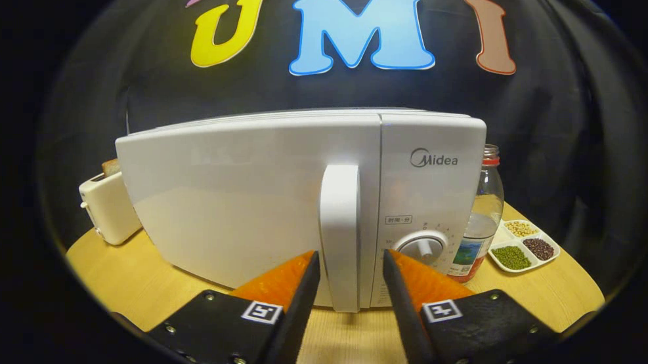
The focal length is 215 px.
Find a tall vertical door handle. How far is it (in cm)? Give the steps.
Pixel: (340, 232)
Edges: (319, 237), (358, 237)
Size in the image = 358 − 319 = 39 px
True size ≈ 2.0 cm
Depth = focal length × true size / size in the image = 215 × 2.0 / 39 = 11.0 cm
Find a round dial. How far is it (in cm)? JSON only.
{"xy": [422, 247], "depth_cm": 14.0}
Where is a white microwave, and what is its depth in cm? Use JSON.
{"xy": [296, 199], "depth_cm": 13.0}
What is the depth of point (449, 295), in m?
0.076
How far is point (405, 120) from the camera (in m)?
0.113
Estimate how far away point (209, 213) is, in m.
0.138
